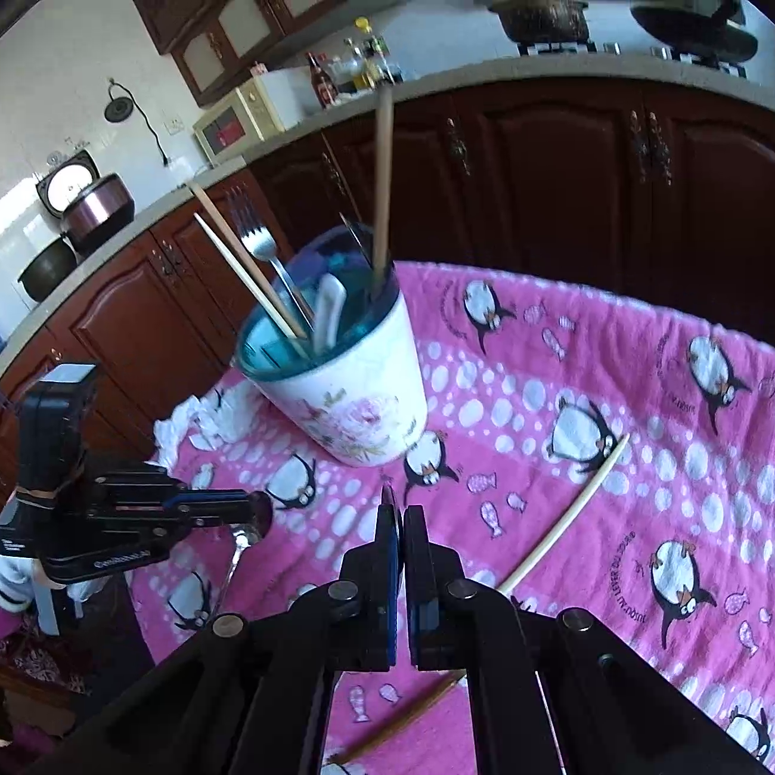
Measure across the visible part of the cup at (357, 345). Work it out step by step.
Real size ≈ 10.4 cm
Opposite edges: (291, 420), (402, 295)
Apparent size = √((402 − 291)² + (420 − 295)²) = 167 px
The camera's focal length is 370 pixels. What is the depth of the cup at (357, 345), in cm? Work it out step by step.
Depth = focal length × real size / apparent size = 370 × 10.4 / 167 = 23.0 cm
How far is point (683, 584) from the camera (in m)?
0.144
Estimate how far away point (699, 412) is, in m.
0.179
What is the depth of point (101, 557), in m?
0.135
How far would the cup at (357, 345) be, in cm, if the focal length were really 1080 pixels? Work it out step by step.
Depth = focal length × real size / apparent size = 1080 × 10.4 / 167 = 67.3 cm
